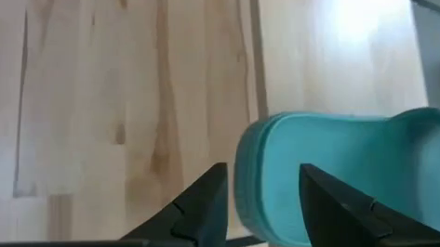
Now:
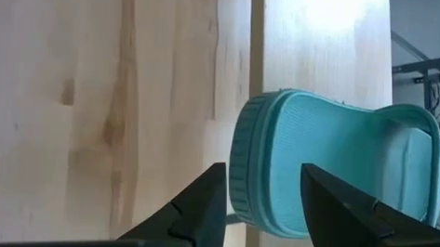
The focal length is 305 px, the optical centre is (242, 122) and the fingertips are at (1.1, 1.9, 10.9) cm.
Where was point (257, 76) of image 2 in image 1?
[262, 103]
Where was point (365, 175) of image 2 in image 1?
[392, 183]
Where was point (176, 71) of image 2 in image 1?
[210, 104]
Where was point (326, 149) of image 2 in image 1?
[335, 162]
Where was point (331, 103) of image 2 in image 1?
[333, 119]
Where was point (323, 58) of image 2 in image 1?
[334, 75]
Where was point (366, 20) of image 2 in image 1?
[383, 29]
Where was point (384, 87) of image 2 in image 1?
[414, 90]
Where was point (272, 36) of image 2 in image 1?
[273, 66]
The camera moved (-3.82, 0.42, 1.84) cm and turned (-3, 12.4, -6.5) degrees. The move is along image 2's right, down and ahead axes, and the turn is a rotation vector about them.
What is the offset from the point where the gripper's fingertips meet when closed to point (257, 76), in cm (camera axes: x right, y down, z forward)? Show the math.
In image 1: (262, 103)
Lens distortion: small
Without the rotation = (262, 103) rotated by (3, -12.4, 6.5) degrees = (199, 85)
Shift in x = 199 − 257 = -58 px
Pixels from centre = 199 − 242 = -43 px
Depth = (focal length × move right − pixels from centre × move ahead) / shift = (305 × (-3.82) − (-43) × 1.84) / (-58) = (-1165.1 − (-79.12)) / (-58) = -1085.98 / (-58) = 18.7 cm
Right of the camera = (x − centre x) × depth / focal length = (257 − 242) × 18.7 / 305 = 0.9 cm
Down from the camera = (y − centre y) × depth / focal length = (76 − 122) × 18.7 / 305 = -2.8 cm
Offset = (right, down, depth) − fingertips = (0.9, -2.8, 18.7) − (1.1, 1.9, 10.9) = (-0.2, -4.7, 7.8) cm
Is that point where the fingertips would close? no
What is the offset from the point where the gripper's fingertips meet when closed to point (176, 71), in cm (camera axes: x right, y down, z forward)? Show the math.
In image 1: (210, 104)
Lens distortion: small
Without the rotation = (210, 104) rotated by (3, -12.4, 6.5) degrees = (144, 79)
Shift in x = 144 − 176 = -32 px
Pixels from centre = 144 − 242 = -98 px
Depth = (focal length × move right − pixels from centre × move ahead) / shift = (305 × (-3.82) − (-98) × 1.84) / (-32) = (-1165.1 − (-180.32)) / (-32) = -984.78 / (-32) = 30.8 cm
Right of the camera = (x − centre x) × depth / focal length = (176 − 242) × 30.8 / 305 = -6.7 cm
Down from the camera = (y − centre y) × depth / focal length = (71 − 122) × 30.8 / 305 = -5.2 cm
Offset = (right, down, depth) − fingertips = (-6.7, -5.2, 30.8) − (1.1, 1.9, 10.9) = (-7.8, -7.1, 19.9) cm
Is that point where the fingertips would close? no
